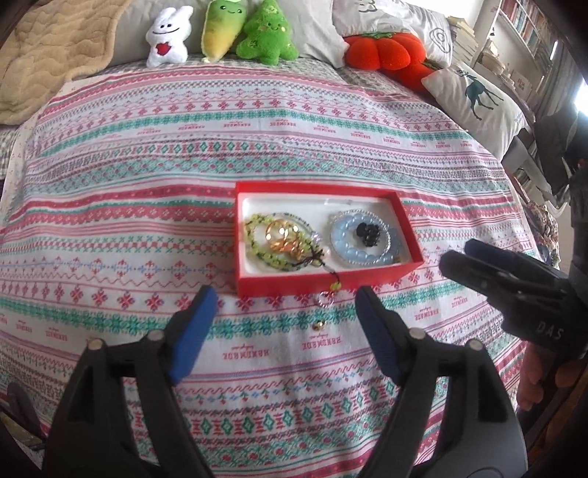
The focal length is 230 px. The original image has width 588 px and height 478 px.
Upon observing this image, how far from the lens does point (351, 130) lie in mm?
364

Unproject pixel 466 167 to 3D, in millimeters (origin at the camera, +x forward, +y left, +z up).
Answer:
(369, -407, 145)

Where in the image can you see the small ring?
[326,298]

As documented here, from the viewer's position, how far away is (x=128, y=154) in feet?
0.757

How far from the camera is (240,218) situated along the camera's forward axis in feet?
0.641

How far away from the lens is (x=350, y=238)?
0.215 metres

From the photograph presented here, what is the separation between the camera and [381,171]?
33.3 cm

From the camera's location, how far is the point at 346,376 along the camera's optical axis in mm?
177

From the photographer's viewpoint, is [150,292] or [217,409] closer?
[217,409]

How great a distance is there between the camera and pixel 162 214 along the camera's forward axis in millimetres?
219

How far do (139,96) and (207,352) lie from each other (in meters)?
0.415

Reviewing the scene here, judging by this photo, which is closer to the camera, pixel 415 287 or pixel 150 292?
pixel 150 292

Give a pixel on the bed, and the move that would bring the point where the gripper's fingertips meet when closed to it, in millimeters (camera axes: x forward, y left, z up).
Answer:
(147, 184), offset (97, 161, 91)

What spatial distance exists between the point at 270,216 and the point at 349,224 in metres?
0.078

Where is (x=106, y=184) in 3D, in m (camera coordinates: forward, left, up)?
(0.220, 0.229, 0.061)

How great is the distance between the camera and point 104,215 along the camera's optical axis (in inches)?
7.67

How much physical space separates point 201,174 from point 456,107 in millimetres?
814

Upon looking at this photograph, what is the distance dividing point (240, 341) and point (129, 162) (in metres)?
0.246

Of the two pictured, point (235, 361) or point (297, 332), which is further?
point (297, 332)
